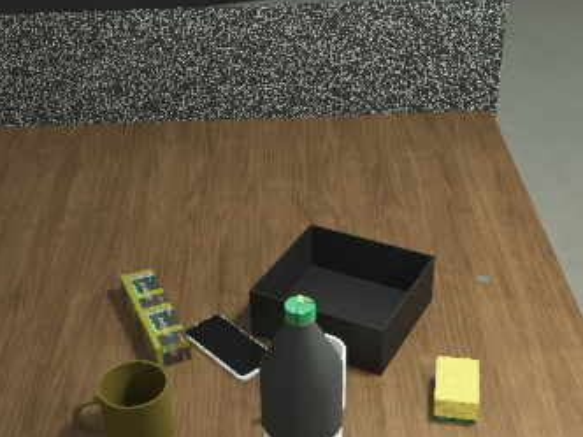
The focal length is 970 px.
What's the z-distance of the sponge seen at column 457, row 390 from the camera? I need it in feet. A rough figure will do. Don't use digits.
Four feet.

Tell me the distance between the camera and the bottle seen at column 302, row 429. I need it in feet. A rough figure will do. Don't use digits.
Three feet.

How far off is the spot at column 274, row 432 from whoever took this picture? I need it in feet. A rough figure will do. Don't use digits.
Three feet.

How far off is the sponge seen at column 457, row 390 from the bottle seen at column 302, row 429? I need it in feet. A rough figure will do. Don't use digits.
One foot.

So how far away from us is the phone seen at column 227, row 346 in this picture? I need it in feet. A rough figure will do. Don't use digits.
Five feet.

